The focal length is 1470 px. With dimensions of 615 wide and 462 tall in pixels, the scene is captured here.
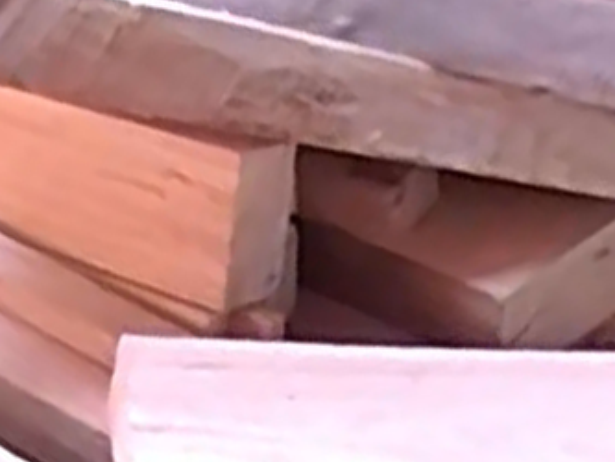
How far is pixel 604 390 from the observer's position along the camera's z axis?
768 millimetres

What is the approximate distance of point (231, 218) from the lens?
81.6cm

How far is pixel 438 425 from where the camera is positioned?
2.333 ft

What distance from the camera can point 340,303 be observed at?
0.946 m

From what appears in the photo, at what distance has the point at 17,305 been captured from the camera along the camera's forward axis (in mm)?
838

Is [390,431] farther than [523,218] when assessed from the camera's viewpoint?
No

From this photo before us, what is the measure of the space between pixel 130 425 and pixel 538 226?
306mm

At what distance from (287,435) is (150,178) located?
217 mm

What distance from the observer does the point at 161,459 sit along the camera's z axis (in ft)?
2.122

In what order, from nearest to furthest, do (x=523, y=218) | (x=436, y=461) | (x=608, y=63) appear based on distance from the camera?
1. (x=436, y=461)
2. (x=608, y=63)
3. (x=523, y=218)

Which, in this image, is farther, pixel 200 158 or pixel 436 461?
pixel 200 158

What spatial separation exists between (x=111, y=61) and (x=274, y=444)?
0.683 feet

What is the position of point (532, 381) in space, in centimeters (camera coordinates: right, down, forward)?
(11.6, 7.8, 76.6)

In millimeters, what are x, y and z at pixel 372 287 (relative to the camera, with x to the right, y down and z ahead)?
(40, 35, 911)

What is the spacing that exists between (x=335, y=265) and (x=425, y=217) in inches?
2.69

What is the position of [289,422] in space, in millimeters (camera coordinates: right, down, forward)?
(-9, 90, 695)

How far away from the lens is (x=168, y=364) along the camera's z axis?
715 mm

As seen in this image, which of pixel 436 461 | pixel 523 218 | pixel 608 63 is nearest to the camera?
pixel 436 461

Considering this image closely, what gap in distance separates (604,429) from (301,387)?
15.1cm

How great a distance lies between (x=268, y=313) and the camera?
833mm

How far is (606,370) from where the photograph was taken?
0.788 meters

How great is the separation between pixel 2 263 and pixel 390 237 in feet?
0.757

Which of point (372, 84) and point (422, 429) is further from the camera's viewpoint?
point (372, 84)
